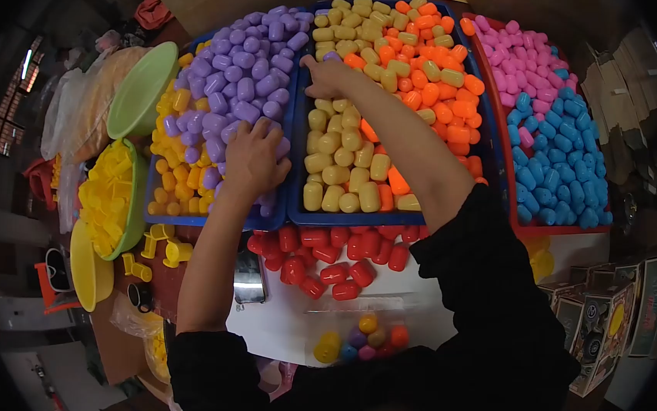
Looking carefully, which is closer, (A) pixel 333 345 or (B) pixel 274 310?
(A) pixel 333 345

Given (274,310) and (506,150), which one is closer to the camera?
(506,150)

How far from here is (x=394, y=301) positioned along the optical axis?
39.1 centimetres

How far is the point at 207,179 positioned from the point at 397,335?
0.439 meters

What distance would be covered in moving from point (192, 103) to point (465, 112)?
51.7cm

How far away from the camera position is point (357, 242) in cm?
39.6

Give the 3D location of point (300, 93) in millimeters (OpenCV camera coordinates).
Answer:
(-52, -207, 401)

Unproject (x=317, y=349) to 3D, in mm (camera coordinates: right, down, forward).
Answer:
(-18, 243, 347)

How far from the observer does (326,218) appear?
1.203 feet

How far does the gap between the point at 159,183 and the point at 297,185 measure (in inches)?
14.06

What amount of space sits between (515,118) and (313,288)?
54.6 cm

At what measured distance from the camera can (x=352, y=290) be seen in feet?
1.294

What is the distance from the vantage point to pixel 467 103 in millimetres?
333

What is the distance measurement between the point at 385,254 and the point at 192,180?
1.357ft

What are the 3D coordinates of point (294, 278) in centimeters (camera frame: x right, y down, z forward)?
(-5.8, 12.3, 38.5)

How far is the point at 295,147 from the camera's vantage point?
1.254 ft

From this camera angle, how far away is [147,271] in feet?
1.602

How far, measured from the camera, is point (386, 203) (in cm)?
36.7

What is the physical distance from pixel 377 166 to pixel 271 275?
284 millimetres

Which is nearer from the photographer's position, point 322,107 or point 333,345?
point 333,345

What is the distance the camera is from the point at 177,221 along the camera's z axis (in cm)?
41.4
